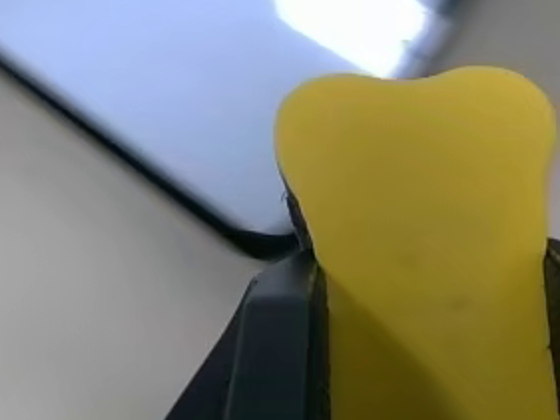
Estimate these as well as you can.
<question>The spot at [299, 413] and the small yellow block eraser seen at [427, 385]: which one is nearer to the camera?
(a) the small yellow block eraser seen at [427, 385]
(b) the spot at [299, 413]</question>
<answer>(b) the spot at [299, 413]</answer>
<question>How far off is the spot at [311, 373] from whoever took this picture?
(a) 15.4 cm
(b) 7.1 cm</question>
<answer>(b) 7.1 cm</answer>
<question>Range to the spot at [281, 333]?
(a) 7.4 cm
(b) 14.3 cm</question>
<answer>(a) 7.4 cm</answer>
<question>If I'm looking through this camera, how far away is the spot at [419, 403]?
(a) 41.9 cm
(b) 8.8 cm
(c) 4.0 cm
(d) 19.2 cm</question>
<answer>(b) 8.8 cm</answer>
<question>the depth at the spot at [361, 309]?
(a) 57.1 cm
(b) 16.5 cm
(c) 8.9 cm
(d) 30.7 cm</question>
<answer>(c) 8.9 cm</answer>
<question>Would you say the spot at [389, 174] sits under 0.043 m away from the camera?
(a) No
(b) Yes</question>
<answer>(a) No</answer>
